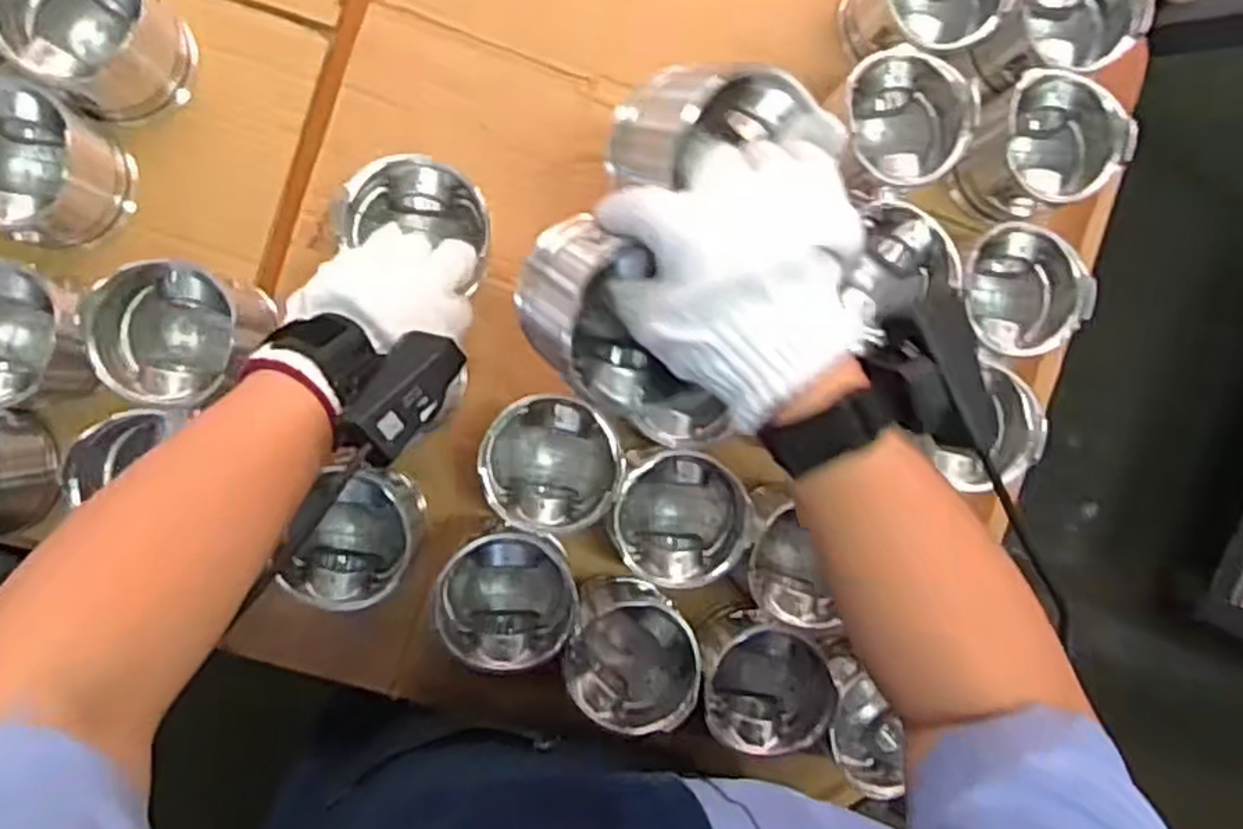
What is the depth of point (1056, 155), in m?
0.57
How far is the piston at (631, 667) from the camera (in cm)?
57.8
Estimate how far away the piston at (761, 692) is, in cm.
58.9
